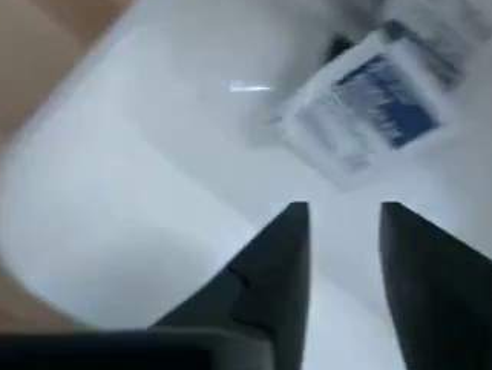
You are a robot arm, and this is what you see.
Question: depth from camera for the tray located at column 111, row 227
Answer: 18.6 cm or so.

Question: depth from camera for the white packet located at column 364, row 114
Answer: 17.1 cm or so.

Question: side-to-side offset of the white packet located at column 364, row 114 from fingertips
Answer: About 1.0 cm right, I think.

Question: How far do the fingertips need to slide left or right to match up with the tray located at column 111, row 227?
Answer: It comes to 8.3 cm left.

